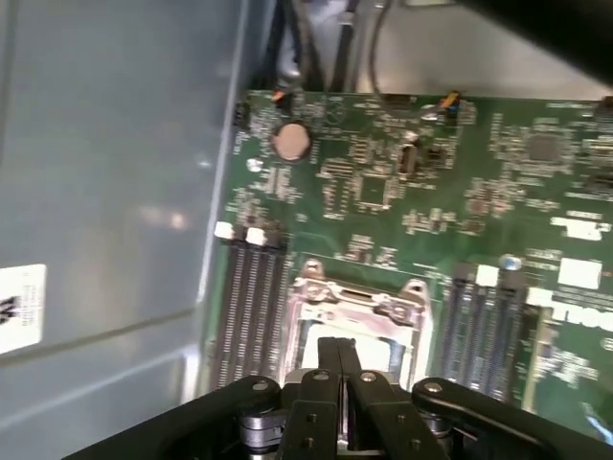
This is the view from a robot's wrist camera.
- the camera and point [127, 239] more than 40 centimetres apart?
[1] Yes [2] No
- 2
- For the log: distance between point [127, 239] and point [466, 88]?
[1] 10.7 centimetres [2] 17.8 centimetres
- 2
- How far from the camera would you say point [466, 88] is?
[1] 34.5 centimetres [2] 63.5 centimetres [3] 18.8 centimetres [4] 116.8 centimetres
- 3
- what's the real distance point [420, 216] to point [91, 79]
[1] 15.2 centimetres [2] 30.7 centimetres [3] 3.8 centimetres [4] 7.6 centimetres
- 1
- point [91, 79] vs point [177, 386], which is further away
[1] point [91, 79] [2] point [177, 386]
- 2
- Report the depth value at point [420, 216].
[1] 18.7 centimetres [2] 7.0 centimetres [3] 4.3 centimetres [4] 11.5 centimetres
- 1
